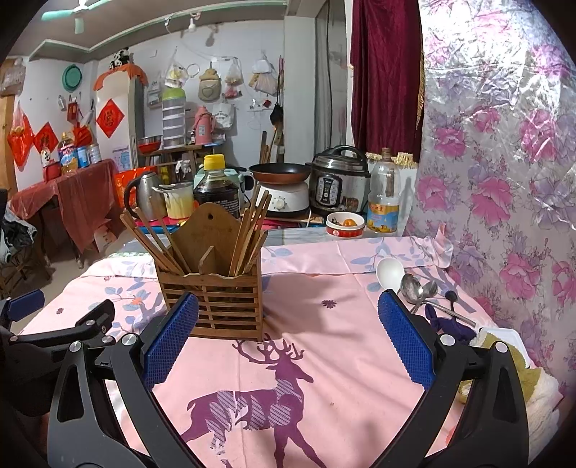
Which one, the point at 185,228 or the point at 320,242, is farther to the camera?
the point at 320,242

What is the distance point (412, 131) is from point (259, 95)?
1.976 meters

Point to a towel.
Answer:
(532, 377)

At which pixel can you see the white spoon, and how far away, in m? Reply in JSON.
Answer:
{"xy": [390, 273], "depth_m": 0.437}

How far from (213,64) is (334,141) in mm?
1566

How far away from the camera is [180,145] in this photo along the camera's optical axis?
1821mm

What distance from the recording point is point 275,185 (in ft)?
2.705

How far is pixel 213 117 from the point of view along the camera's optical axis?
1.816m

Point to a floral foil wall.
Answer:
(504, 179)

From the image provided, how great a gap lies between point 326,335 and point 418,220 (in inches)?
19.85

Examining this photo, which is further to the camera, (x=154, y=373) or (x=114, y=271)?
(x=114, y=271)

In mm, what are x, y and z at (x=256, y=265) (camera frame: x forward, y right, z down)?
(273, -40, 44)

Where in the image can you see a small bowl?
(345,223)

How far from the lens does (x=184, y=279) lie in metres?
0.269

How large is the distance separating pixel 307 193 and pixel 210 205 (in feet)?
2.073

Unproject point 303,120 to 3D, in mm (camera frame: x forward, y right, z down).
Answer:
(2021, 148, -1089)

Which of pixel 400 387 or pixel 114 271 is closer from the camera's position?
pixel 400 387

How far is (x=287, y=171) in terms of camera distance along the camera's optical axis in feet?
3.173

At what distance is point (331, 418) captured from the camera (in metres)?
0.176

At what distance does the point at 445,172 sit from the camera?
471 millimetres

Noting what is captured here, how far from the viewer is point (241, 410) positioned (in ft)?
0.616
